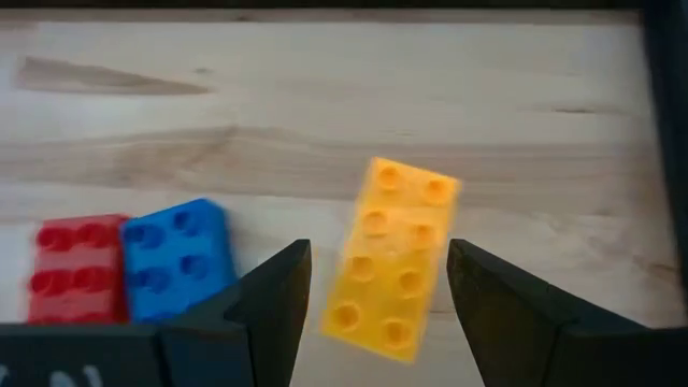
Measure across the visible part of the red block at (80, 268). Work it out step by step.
Real size: about 3.4 cm
Opposite edges: (34, 267), (123, 269)
Size in the image = sqrt((123 - 34)^2 + (269 - 267)^2) = 89 px
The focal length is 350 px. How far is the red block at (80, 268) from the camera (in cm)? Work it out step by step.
Depth = focal length * real size / size in the image = 350 * 3.4 / 89 = 13.4 cm
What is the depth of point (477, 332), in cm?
8.6
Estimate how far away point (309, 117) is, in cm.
15.3
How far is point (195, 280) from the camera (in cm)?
11.9
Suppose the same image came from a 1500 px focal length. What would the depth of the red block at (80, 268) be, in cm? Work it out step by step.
Depth = focal length * real size / size in the image = 1500 * 3.4 / 89 = 57.3 cm
